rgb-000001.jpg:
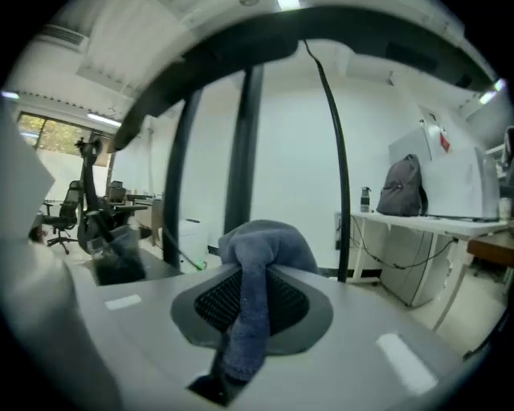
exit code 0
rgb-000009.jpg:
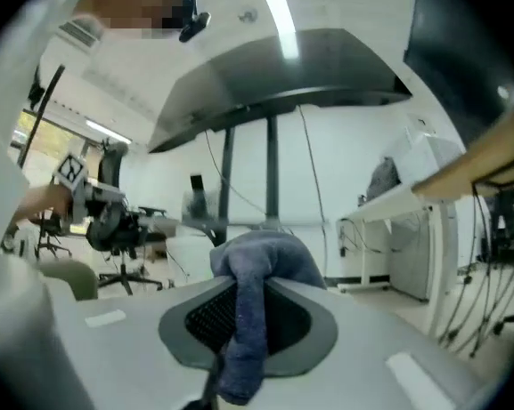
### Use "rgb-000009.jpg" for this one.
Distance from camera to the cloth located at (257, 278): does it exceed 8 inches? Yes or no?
no

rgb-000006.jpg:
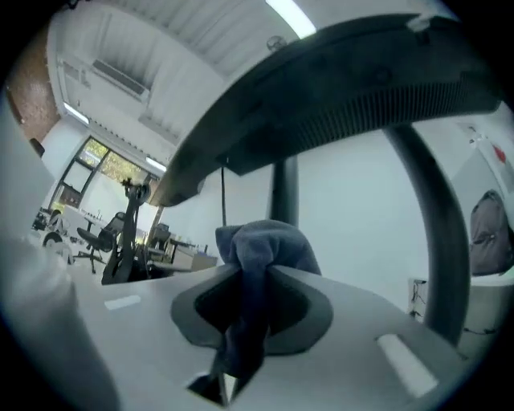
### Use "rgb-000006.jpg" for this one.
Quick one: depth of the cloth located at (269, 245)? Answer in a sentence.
In camera coordinates, the cloth located at (269, 245) has a depth of 3.8 inches.

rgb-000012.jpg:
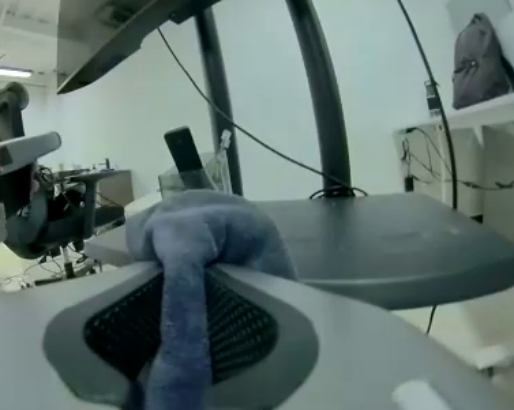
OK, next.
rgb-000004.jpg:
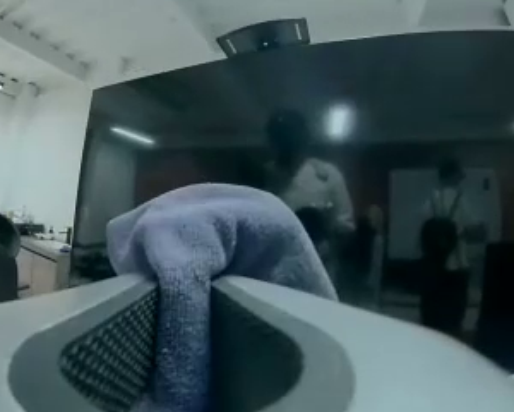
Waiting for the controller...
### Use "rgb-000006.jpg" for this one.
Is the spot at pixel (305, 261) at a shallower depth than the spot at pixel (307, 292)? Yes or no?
no

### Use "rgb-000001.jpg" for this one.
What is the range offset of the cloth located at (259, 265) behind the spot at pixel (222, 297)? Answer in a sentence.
Seen from the camera, the cloth located at (259, 265) lies further off than the spot at pixel (222, 297) by about 0.9 inches.

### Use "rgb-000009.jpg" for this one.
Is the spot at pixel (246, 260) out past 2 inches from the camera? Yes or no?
yes

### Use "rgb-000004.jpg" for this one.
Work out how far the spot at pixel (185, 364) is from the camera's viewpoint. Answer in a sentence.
The camera is separated from the spot at pixel (185, 364) by 3.7 inches.

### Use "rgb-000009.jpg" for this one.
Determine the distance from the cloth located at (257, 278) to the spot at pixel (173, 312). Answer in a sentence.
The real-world distance between the cloth located at (257, 278) and the spot at pixel (173, 312) is approximately 2.3 inches.

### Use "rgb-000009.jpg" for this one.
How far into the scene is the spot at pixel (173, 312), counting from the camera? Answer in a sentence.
Judging by eye, the spot at pixel (173, 312) is 1.8 inches from the camera.

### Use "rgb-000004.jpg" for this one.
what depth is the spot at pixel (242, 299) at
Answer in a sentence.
The distance from the camera to the spot at pixel (242, 299) is 3.5 inches.

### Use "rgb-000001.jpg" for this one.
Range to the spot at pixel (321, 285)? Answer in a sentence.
Looking through the camera, the spot at pixel (321, 285) is about 2.4 inches away.

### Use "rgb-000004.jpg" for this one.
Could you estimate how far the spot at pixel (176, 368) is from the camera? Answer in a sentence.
The spot at pixel (176, 368) has a depth from the camera of 3.6 inches.

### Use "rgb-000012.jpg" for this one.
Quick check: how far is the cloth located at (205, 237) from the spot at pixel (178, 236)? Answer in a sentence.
Taking depth into account, the cloth located at (205, 237) and the spot at pixel (178, 236) are 0.5 inches apart.

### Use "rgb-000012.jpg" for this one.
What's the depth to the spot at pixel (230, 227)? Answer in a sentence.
Relative to the camera, the spot at pixel (230, 227) sits at a depth of 4.2 inches.

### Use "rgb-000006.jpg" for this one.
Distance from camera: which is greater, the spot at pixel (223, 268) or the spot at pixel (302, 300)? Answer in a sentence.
Between the spot at pixel (223, 268) and the spot at pixel (302, 300), the object deeper in the scene is the spot at pixel (223, 268).

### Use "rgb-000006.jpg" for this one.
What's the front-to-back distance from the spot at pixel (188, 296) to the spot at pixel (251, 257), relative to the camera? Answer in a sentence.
Measured from the camera, the spot at pixel (251, 257) sits behind the spot at pixel (188, 296) by 1.7 inches.

